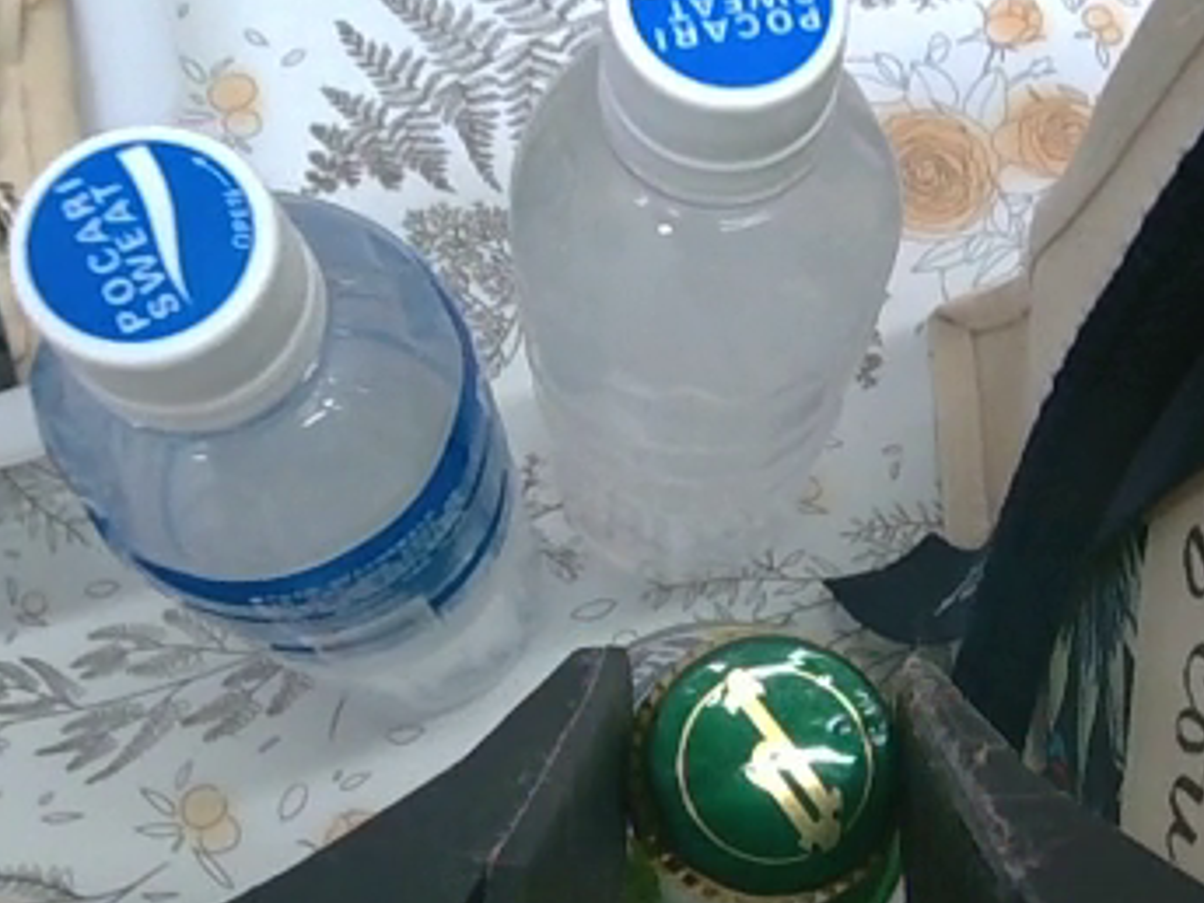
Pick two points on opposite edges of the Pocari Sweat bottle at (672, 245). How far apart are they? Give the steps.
True size: about 5.8 cm
Endpoints: (512, 245), (894, 245)
Apparent size = 894 - 512 = 382 px
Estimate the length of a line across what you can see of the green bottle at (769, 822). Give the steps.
True size: about 1.9 cm
Endpoints: (632, 814), (894, 831)
Apparent size = sqrt((894 - 632)^2 + (831 - 814)^2) = 263 px
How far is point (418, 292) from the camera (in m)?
0.195
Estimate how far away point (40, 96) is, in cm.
34.9
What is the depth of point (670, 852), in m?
0.098
